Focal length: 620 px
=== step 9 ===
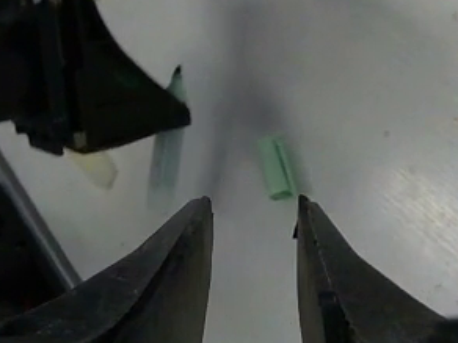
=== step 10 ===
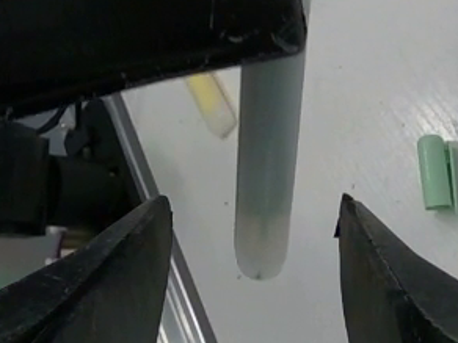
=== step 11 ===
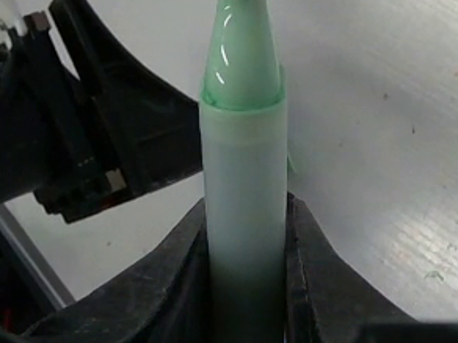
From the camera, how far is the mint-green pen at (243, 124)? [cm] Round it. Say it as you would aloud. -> Ten centimetres.
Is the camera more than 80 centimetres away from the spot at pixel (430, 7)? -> Nope.
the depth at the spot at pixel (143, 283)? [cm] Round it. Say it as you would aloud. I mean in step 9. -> Ten centimetres.
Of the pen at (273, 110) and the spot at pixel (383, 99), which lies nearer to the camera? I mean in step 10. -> The pen at (273, 110).
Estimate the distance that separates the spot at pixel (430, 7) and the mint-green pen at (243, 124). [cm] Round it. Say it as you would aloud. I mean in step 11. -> Twenty-seven centimetres.
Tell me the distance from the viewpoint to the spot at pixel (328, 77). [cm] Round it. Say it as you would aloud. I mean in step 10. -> Forty-one centimetres.
